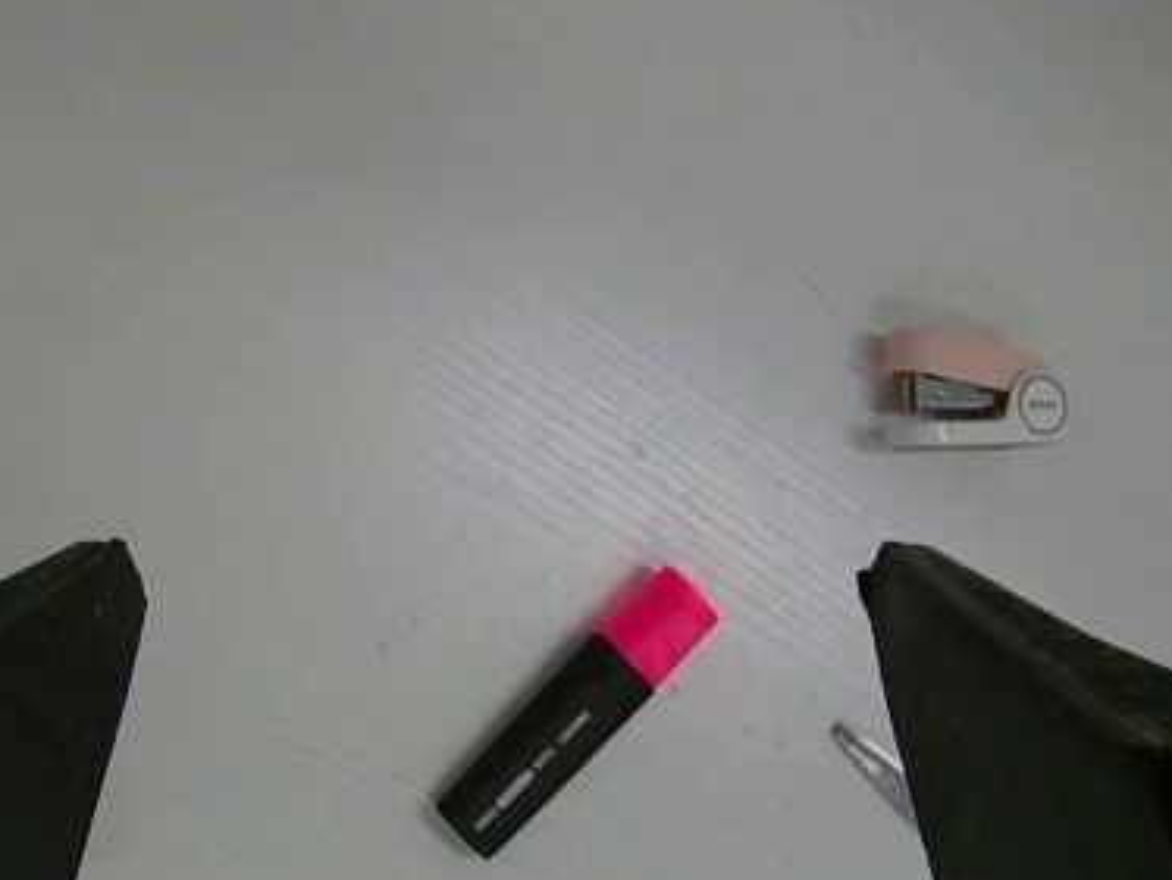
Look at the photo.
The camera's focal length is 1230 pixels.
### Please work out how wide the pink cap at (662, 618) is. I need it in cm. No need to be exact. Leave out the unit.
3

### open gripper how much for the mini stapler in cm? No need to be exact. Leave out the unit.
4

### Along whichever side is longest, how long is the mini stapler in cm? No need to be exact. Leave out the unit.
6

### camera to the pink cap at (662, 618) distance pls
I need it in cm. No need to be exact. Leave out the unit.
39

